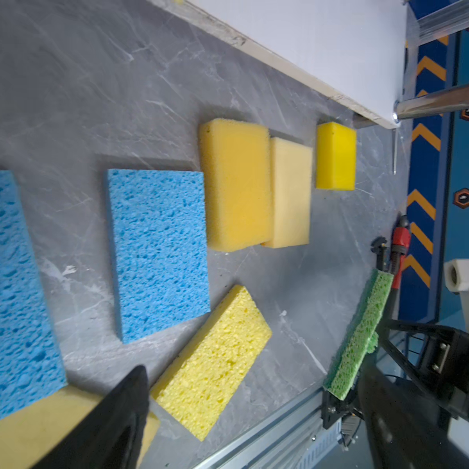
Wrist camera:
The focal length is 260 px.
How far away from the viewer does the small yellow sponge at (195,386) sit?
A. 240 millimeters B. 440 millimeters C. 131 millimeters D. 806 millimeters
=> A
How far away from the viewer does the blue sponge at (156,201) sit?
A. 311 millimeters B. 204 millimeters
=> B
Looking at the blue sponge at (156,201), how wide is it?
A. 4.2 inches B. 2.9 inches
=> B
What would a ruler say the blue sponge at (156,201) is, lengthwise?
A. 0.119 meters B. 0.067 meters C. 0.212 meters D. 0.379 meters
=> A
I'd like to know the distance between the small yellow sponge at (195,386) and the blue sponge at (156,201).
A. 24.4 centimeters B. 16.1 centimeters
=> B
